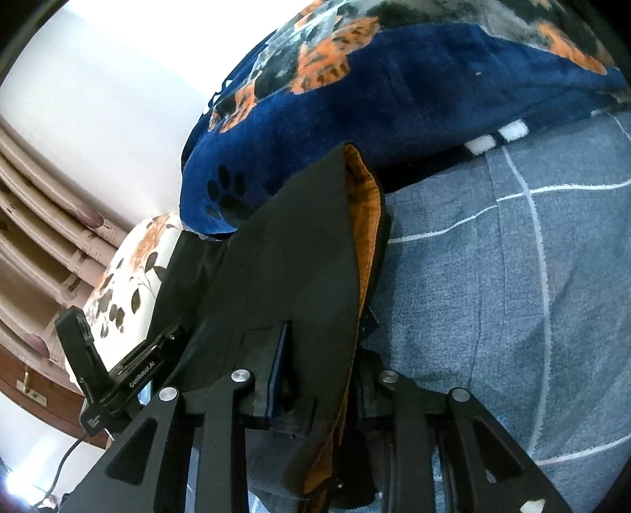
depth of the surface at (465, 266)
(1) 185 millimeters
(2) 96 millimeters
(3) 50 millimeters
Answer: 2
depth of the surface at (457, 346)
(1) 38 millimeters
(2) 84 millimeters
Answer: 2
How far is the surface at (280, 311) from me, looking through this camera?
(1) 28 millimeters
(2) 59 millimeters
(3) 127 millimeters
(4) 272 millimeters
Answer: 3
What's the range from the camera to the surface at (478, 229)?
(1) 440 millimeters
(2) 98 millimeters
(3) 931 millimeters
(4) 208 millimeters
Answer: 2
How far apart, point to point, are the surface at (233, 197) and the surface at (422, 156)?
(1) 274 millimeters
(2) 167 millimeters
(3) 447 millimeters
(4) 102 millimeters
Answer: 2
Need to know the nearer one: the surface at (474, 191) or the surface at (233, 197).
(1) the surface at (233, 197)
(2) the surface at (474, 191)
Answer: 2
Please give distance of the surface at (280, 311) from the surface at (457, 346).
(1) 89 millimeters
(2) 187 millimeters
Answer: 1
